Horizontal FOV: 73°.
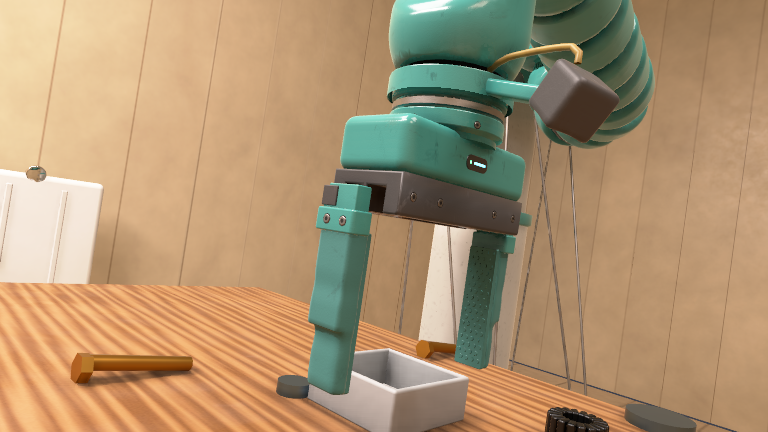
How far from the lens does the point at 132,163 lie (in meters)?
2.147

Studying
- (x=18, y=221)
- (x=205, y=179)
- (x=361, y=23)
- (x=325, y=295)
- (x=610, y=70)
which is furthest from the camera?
(x=361, y=23)

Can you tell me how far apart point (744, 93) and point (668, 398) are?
2.101m

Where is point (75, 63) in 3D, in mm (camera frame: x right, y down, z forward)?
(-1161, -574, 1967)

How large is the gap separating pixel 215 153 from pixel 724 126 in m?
3.272

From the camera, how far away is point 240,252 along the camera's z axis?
2546mm

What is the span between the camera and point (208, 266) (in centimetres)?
243.2

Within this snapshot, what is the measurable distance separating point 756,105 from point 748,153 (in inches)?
12.48

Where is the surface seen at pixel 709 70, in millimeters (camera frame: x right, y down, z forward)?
(2250, -1006, 3613)

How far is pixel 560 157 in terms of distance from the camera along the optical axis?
14.054ft

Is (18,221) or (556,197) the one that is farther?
(556,197)

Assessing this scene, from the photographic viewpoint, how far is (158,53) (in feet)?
7.158

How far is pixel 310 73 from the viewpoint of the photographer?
275.0cm

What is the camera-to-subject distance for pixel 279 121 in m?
2.639

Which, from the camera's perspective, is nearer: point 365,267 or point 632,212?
point 365,267

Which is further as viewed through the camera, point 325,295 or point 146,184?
point 146,184

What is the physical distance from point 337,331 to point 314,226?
8.711 ft

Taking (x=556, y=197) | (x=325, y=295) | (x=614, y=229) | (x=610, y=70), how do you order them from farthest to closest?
1. (x=556, y=197)
2. (x=614, y=229)
3. (x=610, y=70)
4. (x=325, y=295)

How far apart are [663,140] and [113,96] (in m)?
3.518

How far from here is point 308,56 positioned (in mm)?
2731

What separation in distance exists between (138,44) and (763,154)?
11.977ft

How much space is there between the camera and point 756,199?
131.67 inches

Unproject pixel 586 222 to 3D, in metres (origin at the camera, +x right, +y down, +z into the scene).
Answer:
(1.578, 0.051, 4.075)
